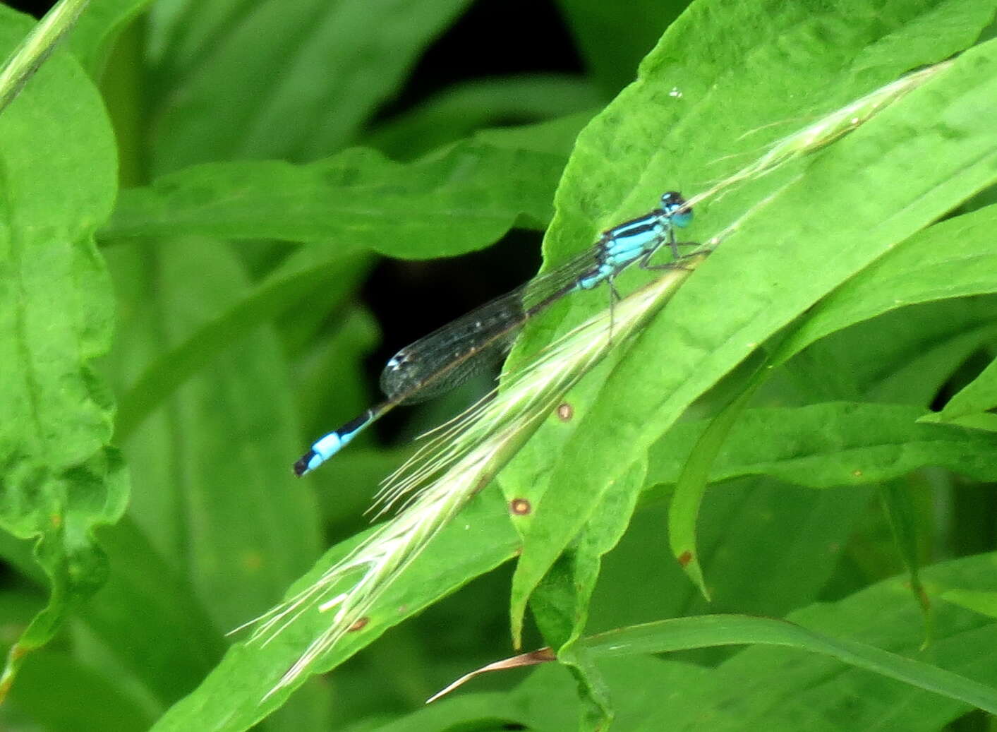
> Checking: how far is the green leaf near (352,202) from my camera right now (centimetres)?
12.0
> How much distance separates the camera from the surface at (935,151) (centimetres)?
8.3
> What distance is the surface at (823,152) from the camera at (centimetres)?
8.6
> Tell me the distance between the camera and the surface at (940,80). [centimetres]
8.4
